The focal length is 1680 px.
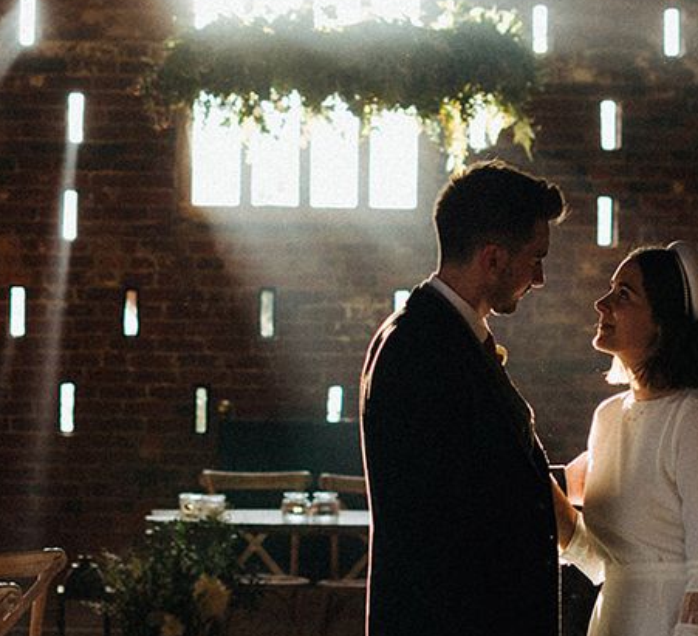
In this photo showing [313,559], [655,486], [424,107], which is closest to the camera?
[655,486]

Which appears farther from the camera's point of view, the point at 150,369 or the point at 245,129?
the point at 150,369

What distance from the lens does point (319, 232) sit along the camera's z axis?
9.88 metres

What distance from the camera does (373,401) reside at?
280 cm

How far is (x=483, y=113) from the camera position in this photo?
724cm

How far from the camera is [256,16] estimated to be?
23.7 feet

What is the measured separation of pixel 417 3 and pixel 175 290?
7.31 feet

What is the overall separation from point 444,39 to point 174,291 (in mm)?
3280

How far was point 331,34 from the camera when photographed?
7.11 metres

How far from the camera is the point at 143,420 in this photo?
985 centimetres

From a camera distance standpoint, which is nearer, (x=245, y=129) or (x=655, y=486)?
(x=655, y=486)

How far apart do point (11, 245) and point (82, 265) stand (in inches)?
16.9

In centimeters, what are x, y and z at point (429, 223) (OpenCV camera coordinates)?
(47, -55, 980)

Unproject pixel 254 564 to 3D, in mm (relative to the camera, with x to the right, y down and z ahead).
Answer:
(-485, 1263, 8647)

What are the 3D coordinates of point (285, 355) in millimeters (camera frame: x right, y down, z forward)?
(-371, 217, 9837)

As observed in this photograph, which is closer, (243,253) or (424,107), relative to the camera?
(424,107)

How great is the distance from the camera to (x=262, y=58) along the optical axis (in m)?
7.11

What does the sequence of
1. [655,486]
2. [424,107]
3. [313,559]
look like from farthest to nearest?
[313,559] > [424,107] > [655,486]

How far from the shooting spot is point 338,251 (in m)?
9.87

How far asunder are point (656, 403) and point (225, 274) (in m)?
7.08

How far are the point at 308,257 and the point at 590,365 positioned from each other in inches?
70.1

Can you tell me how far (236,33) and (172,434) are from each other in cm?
333

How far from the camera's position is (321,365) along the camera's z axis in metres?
9.85
